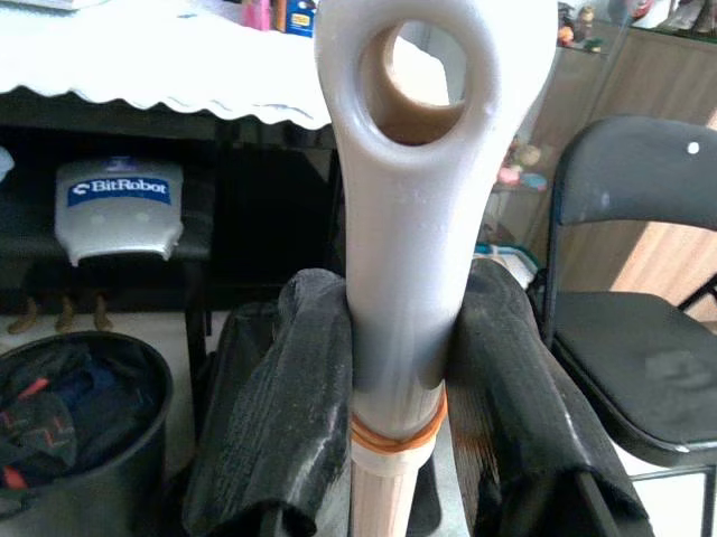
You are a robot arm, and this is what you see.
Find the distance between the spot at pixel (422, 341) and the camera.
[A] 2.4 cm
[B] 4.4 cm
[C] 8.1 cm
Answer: C
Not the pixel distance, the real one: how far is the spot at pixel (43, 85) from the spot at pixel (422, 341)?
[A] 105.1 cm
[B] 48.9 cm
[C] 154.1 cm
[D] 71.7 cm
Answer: D
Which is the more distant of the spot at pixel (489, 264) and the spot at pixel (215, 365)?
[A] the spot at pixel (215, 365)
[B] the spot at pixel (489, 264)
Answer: A
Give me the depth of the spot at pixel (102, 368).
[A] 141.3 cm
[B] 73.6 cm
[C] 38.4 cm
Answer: B
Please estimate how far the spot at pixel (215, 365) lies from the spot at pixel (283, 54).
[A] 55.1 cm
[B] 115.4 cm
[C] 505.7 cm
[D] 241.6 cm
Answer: A
